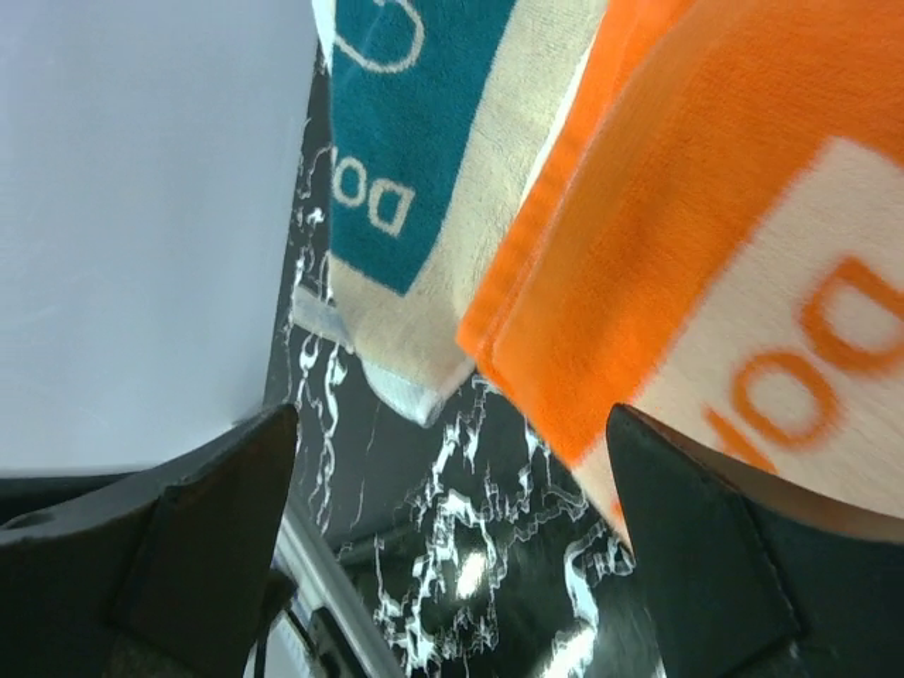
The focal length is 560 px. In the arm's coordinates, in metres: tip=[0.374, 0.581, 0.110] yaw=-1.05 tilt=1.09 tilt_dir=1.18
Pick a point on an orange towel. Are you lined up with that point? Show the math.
Orange towel: at (711, 278)
Where the gripper would land, going straight down: (588, 389)
Gap right in the picture ≈ 0.042 m
Gap up in the picture ≈ 0.037 m
Picture right, in the arm's axes = (cos(yaw), sin(yaw)) = (cos(-1.05), sin(-1.05)) = (0.498, -0.867)
Picture up, in the arm's axes = (-sin(yaw), cos(yaw)) = (0.867, 0.498)
Move = gap right * picture right + gap up * picture up = 0.042 * (0.498, -0.867) + 0.037 * (0.867, 0.498) = (0.053, -0.018) m
New position = tip + move = (0.374, 0.581) + (0.053, -0.018) = (0.427, 0.563) m
Distance to move = sqrt(0.053^2 + (-0.018)^2) = 0.056 m
Lined up (within 0.02 m)? 0.056 >= 0.02, so no
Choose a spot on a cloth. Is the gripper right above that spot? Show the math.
Cloth: at (449, 91)
Where the gripper would land, going straight down: (588, 389)
Gap right in the picture ≈ -0.084 m
Gap up in the picture ≈ 0.124 m
Picture right, in the arm's axes = (cos(yaw), sin(yaw)) = (cos(-1.05), sin(-1.05)) = (0.498, -0.867)
Picture up, in the arm's axes = (-sin(yaw), cos(yaw)) = (0.867, 0.498)
Move = gap right * picture right + gap up * picture up = -0.084 * (0.498, -0.867) + 0.124 * (0.867, 0.498) = (0.066, 0.135) m
New position = tip + move = (0.374, 0.581) + (0.066, 0.135) = (0.440, 0.716) m
Distance to move = sqrt(0.066^2 + 0.135^2) = 0.150 m
Lined up (within 0.02 m)? 0.150 >= 0.02, so no
